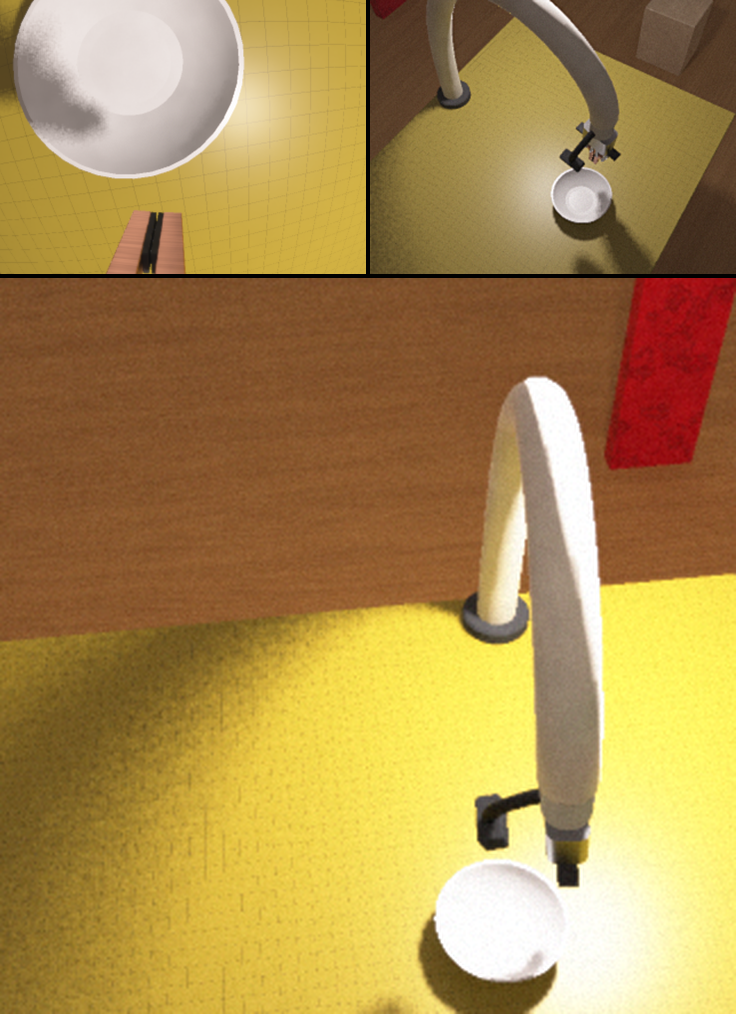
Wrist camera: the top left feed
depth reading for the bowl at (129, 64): 17 centimetres
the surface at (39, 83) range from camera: 15 centimetres
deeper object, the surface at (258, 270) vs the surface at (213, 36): The surface at (258, 270)
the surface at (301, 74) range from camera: 19 centimetres
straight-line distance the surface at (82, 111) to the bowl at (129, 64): 5 centimetres
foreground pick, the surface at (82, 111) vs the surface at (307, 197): The surface at (82, 111)
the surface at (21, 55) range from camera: 13 centimetres
